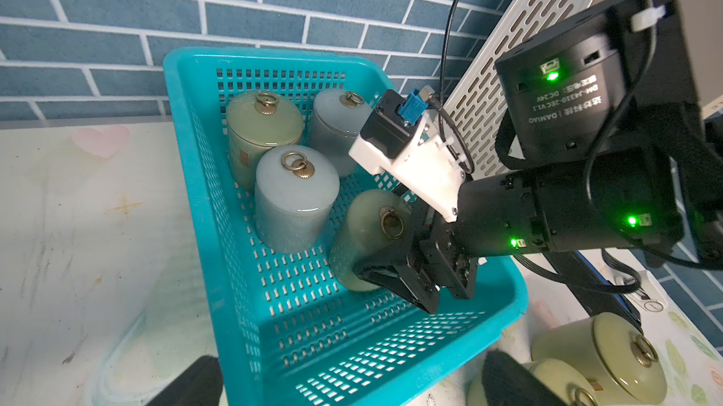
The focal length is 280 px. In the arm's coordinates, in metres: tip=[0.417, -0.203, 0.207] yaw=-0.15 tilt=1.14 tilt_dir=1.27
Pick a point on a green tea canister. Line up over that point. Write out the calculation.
Green tea canister: at (356, 232)
Where the gripper would land: (287, 393)
Error right in the picture: about 0.040 m
Error up in the picture: about 0.112 m
Picture right, in the arm's axes = (cos(yaw), sin(yaw)) = (cos(-0.15), sin(-0.15)) = (0.989, -0.149)
Picture up, in the arm's axes = (-sin(yaw), cos(yaw)) = (0.149, 0.989)
Move = error right * picture right + error up * picture up = 0.040 * (0.989, -0.149) + 0.112 * (0.149, 0.989) = (0.056, 0.105) m
New position = tip + move = (0.417, -0.203) + (0.056, 0.105) = (0.473, -0.098) m
Distance to move = sqrt(0.056^2 + 0.105^2) = 0.119 m
Lined up before the move (within 0.02 m)? 0.119 >= 0.02, so no
